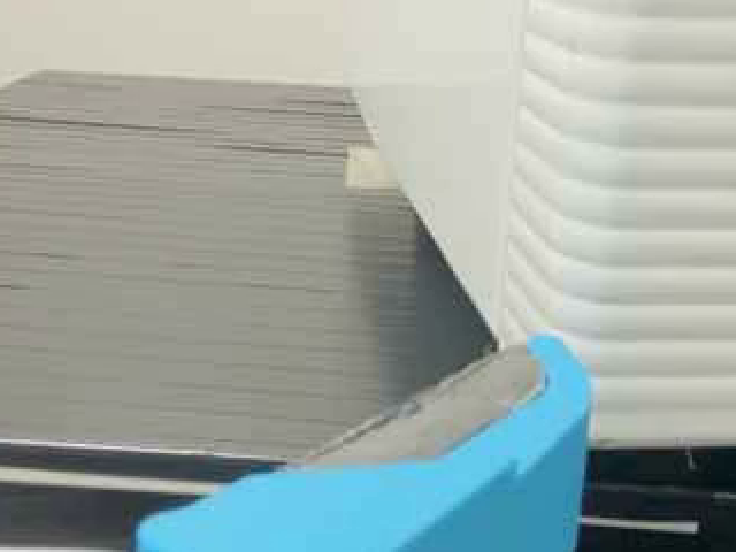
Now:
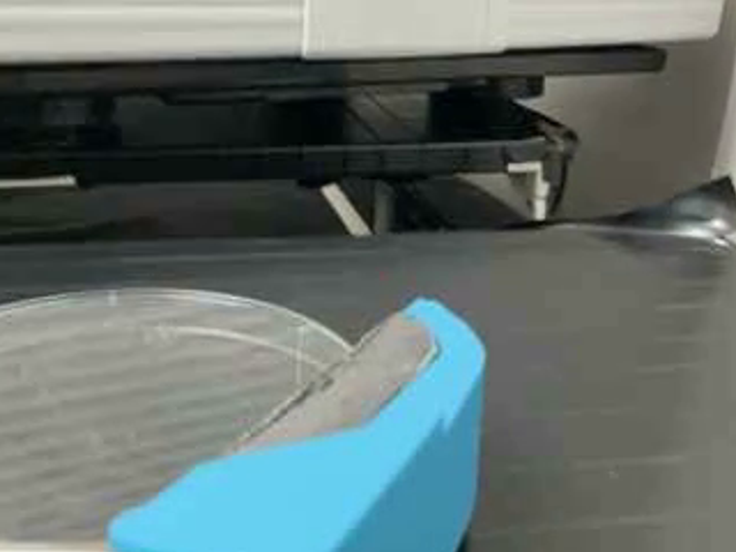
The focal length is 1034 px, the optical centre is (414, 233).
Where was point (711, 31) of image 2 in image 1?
out of view
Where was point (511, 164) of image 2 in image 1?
out of view
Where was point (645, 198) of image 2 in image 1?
out of view
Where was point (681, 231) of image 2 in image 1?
out of view
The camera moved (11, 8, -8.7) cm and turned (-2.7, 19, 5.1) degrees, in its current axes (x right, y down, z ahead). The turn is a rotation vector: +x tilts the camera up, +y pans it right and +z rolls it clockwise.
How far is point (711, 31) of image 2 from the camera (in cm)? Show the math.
Same point in image 1: out of view, so can't triangulate
Estimated depth ≈ 45.0 cm
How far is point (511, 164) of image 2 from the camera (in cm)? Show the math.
Same point in image 1: out of view, so can't triangulate
Estimated depth ≈ 43.3 cm
